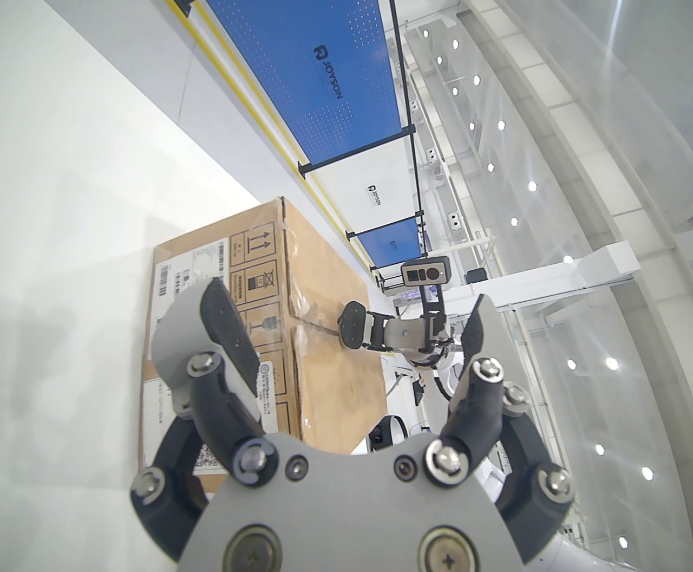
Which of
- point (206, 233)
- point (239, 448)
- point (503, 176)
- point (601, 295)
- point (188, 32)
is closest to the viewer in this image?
point (239, 448)

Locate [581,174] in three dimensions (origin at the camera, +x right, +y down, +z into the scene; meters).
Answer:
(4.722, -2.313, 5.048)

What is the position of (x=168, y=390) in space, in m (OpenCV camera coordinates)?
(-0.165, 0.093, 0.224)

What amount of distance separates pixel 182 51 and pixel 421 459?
78.81 inches

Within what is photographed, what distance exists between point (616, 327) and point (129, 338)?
7694mm

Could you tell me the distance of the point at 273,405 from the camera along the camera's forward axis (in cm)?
18.7

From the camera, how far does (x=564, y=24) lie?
15.696 feet

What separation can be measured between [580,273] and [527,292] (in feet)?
3.54

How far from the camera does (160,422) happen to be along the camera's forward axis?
21.6cm

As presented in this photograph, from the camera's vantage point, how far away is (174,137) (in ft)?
1.10

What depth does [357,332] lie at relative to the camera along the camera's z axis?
1.065ft

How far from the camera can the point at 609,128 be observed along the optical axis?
4.60 m

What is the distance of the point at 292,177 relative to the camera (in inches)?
92.73

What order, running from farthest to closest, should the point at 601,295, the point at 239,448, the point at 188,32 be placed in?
1. the point at 601,295
2. the point at 188,32
3. the point at 239,448

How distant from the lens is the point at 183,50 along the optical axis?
1277 mm

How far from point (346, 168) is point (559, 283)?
17.469 ft

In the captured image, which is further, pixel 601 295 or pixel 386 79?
pixel 601 295

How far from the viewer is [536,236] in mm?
6154

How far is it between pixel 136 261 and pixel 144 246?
21 mm

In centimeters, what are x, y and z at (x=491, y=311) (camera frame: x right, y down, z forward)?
(5.5, 1.0, 10.1)

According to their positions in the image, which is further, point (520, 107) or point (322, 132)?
point (520, 107)

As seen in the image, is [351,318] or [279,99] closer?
[351,318]

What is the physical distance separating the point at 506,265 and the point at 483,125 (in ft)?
12.87
